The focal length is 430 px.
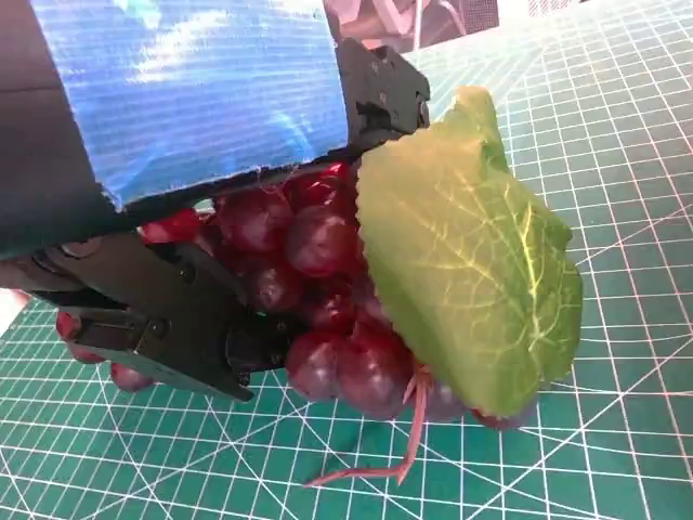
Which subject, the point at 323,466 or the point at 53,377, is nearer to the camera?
the point at 323,466

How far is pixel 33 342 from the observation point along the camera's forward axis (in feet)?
0.682

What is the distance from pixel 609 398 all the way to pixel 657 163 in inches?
3.72

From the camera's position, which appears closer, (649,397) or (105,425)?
(649,397)

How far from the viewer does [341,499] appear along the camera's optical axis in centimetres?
10.8

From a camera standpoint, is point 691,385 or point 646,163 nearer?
point 691,385

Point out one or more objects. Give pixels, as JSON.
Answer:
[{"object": "red grapes", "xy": [314, 281]}]

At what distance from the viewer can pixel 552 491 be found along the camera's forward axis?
0.309 feet

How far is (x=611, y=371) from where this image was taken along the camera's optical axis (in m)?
0.107

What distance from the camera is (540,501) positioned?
0.308 feet

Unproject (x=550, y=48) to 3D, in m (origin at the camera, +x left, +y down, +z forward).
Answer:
(-0.114, -0.119, 0.232)

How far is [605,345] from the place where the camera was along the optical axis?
0.112m

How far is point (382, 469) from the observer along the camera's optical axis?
0.108 meters

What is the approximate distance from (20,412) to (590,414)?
211 mm

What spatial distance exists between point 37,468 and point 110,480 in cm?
3.8

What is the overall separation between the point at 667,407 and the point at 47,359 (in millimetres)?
234

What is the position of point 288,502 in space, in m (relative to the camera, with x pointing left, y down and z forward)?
(0.015, 0.064, 0.113)

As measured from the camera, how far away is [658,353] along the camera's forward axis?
10.6 cm
